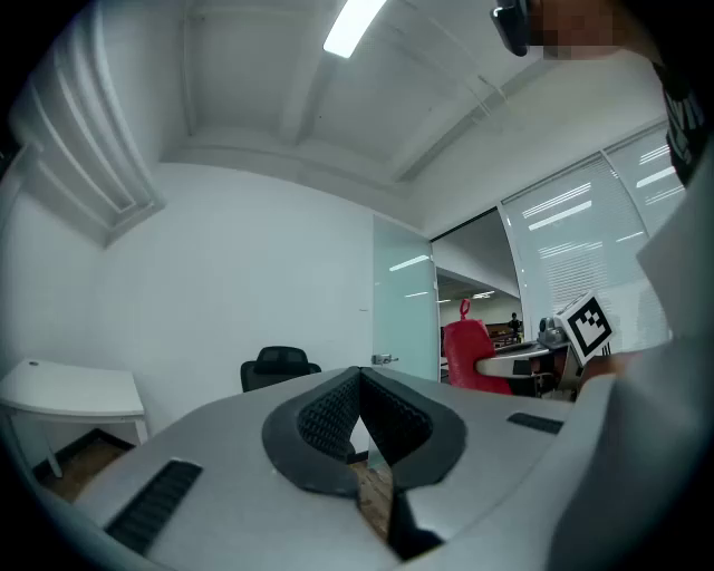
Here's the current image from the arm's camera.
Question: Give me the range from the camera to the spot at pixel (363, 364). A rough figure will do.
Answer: Around 1.3 m

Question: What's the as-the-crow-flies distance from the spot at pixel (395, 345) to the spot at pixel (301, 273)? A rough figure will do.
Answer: Around 1.0 m

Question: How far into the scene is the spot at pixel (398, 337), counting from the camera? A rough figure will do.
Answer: Around 1.5 m

